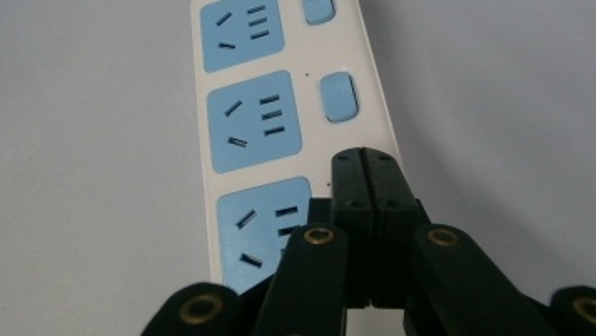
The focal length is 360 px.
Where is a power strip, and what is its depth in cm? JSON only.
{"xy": [292, 107], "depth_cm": 13.1}
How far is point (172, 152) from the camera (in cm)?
17.2
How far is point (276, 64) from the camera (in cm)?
13.8
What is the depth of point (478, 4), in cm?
15.8
